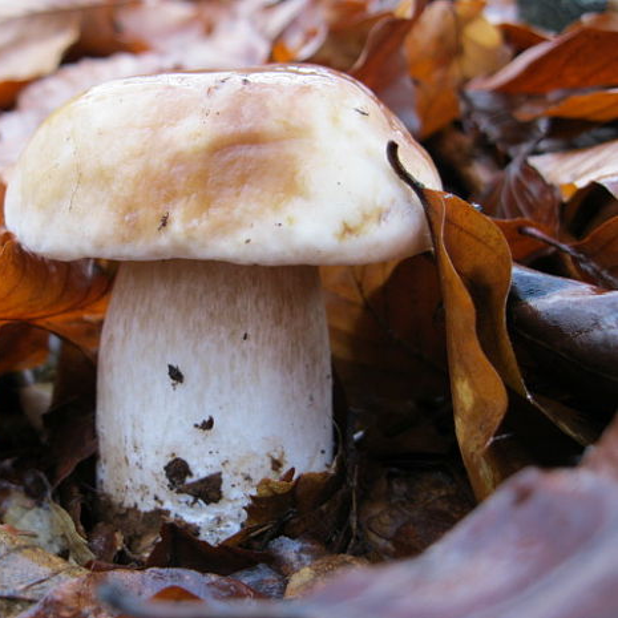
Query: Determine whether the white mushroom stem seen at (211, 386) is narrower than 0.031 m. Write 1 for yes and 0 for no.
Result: 0
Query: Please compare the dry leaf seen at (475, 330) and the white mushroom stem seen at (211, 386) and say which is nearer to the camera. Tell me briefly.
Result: The nearer one is the dry leaf.
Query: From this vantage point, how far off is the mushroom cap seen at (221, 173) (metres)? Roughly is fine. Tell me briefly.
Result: Around 0.22 m.
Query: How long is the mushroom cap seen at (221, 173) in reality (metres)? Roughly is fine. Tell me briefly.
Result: That's around 0.08 m.
